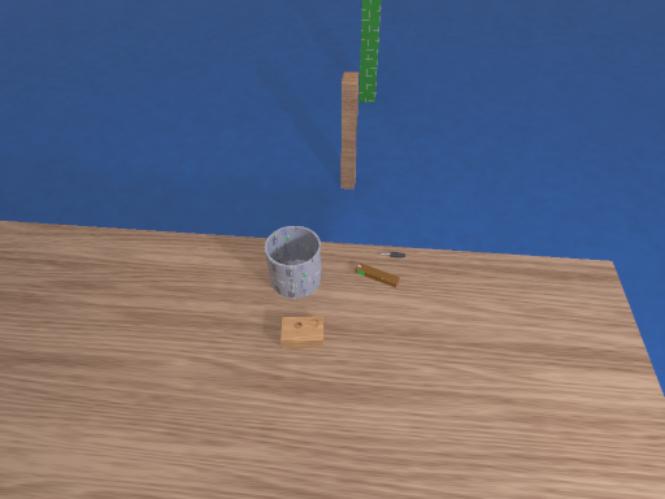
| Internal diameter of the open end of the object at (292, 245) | 9 centimeters |
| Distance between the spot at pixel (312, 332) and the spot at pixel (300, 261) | 17 centimeters |
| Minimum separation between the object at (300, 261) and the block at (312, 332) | 5 centimeters |
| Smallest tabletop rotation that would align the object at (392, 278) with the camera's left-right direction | 27 degrees |
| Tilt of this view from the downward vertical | 43 degrees |
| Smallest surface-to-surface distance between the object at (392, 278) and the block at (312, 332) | 13 centimeters |
